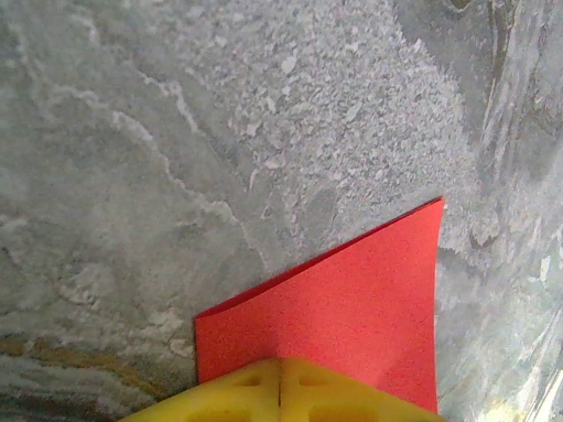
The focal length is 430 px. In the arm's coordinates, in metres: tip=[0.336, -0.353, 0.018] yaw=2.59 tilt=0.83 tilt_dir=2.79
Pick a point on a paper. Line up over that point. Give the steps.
Paper: at (354, 307)
Spot straight below the gripper: (270, 378)
Error right in the picture ≈ 0.030 m
Error up in the picture ≈ 0.006 m
Picture right, in the arm's axes = (cos(yaw), sin(yaw)) = (cos(2.59), sin(2.59)) = (-0.852, 0.524)
Picture up, in the arm's axes = (-sin(yaw), cos(yaw)) = (-0.524, -0.852)
Move = error right × picture right + error up × picture up = 0.030 × (-0.852, 0.524) + 0.006 × (-0.524, -0.852) = (-0.029, 0.011) m
Target = tip + move = (0.336, -0.353) + (-0.029, 0.011) = (0.307, -0.342) m
Length of the move = √((-0.029)² + 0.011²) = 0.031 m
Lined up already (within 0.02 m)? 0.031 ≥ 0.02, so no
